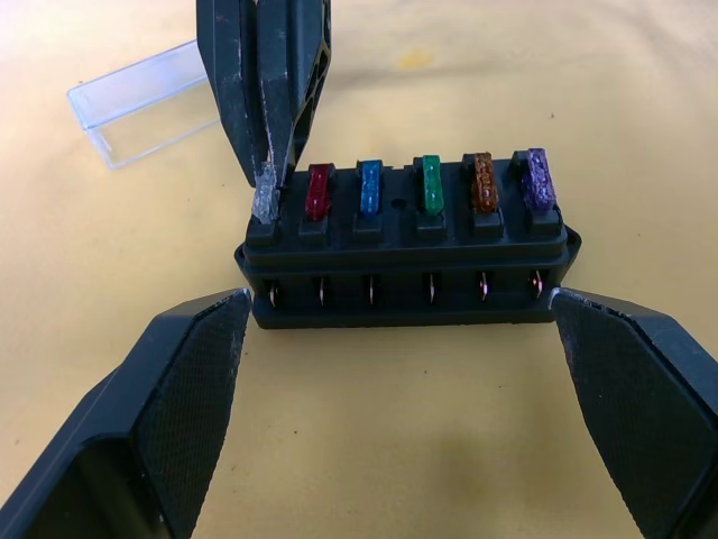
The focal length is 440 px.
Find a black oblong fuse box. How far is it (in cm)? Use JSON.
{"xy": [444, 244], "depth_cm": 12.6}
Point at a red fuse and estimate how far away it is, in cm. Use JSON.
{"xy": [318, 204], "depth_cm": 12.9}
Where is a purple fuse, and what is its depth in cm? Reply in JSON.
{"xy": [540, 195], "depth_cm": 12.3}
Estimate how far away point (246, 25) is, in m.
0.12
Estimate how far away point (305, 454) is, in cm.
12.1
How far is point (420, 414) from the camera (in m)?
0.12
